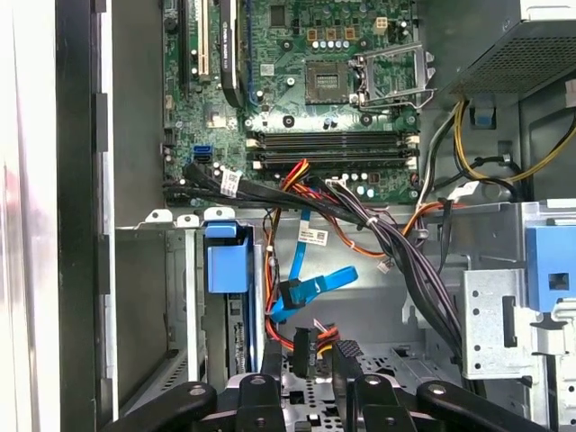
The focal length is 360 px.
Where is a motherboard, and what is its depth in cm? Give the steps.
Location: (315, 90)
Edge pixels: (165, 102), (420, 102)
Size in pixels = 420 - 165 = 255 px
True size ≈ 24.2 cm
Distance from the camera = focal length · true size / size in pixels = 360 · 24.2 / 255 = 34.2 cm
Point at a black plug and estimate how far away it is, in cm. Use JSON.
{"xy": [301, 346], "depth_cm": 18.0}
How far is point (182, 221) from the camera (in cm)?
20.1
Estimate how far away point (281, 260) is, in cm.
35.4
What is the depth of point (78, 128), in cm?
18.5
